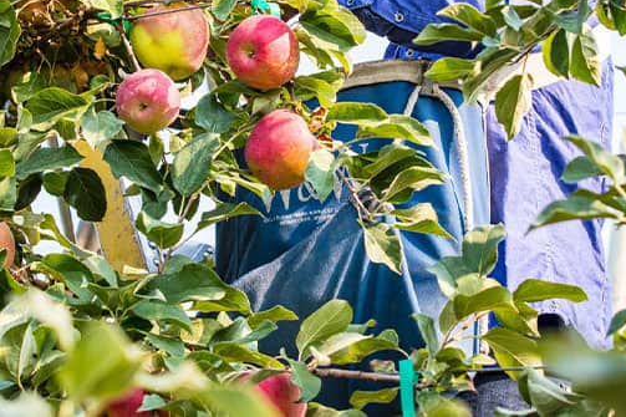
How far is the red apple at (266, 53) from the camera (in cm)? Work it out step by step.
Opposite edges: (262, 14), (262, 91)
Physical span ≈ 8.4 cm
Apparent span = 91 − 14 = 77 px
Focal length ≈ 2500 px
Distance from the camera = focal length × physical span ÷ apparent span = 2500 × 8.4 ÷ 77 = 272.7 cm
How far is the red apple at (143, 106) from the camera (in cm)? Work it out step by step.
Opposite edges: (147, 69), (147, 135)
Physical span ≈ 7.2 cm
Apparent span = 135 − 69 = 66 px
Distance from the camera = focal length × physical span ÷ apparent span = 2500 × 7.2 ÷ 66 = 272.7 cm
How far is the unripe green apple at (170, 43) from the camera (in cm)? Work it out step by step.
Opposite edges: (130, 41), (209, 41)
Physical span ≈ 9.0 cm
Apparent span = 209 − 130 = 79 px
Distance from the camera = focal length × physical span ÷ apparent span = 2500 × 9.0 ÷ 79 = 284.8 cm
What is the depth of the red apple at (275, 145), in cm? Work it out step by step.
Opposite edges: (280, 109), (280, 190)
Physical span ≈ 8.9 cm
Apparent span = 190 − 109 = 81 px
Distance from the camera = focal length × physical span ÷ apparent span = 2500 × 8.9 ÷ 81 = 274.7 cm
